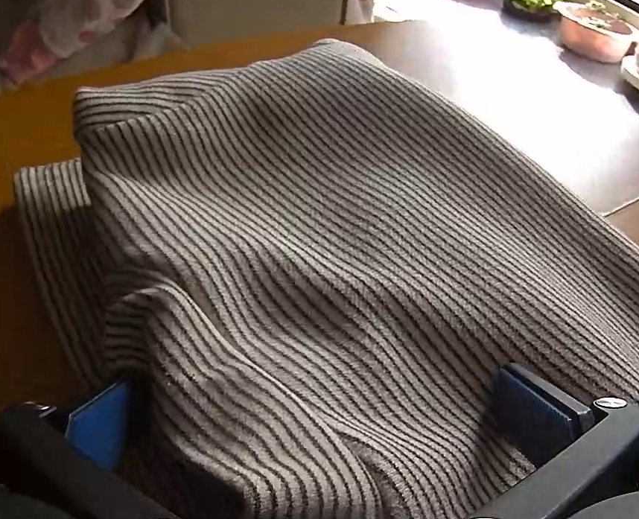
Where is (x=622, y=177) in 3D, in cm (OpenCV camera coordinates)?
(18.1, -4.8, 29.7)

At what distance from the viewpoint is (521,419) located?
0.402ft

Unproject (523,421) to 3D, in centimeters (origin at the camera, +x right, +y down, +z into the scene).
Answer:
(4.8, 3.8, 12.1)

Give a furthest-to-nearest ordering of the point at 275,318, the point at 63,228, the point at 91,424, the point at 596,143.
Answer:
the point at 596,143 → the point at 63,228 → the point at 275,318 → the point at 91,424

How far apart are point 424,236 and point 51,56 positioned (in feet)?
1.699

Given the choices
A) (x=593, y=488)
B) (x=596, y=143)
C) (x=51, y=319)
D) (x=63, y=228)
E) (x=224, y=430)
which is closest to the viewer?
(x=593, y=488)

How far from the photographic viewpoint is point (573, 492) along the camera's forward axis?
70 mm

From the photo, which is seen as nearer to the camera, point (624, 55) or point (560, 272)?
point (560, 272)

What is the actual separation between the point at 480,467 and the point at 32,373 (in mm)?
152

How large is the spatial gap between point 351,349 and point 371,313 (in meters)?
0.013

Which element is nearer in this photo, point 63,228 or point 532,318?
point 532,318

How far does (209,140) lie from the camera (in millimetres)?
206

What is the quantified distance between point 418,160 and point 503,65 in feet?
0.786

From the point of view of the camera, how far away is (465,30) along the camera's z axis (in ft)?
1.471

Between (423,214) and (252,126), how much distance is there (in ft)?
0.252

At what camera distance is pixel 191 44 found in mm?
617

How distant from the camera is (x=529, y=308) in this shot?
16.5cm

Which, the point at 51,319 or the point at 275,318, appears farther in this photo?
the point at 51,319

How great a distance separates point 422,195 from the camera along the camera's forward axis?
0.663 ft

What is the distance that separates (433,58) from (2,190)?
1.008 ft

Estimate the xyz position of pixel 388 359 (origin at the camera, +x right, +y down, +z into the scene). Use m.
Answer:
(0.019, 0.027, 0.151)

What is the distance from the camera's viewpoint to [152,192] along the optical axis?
187 mm

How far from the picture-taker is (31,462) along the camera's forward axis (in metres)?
0.077
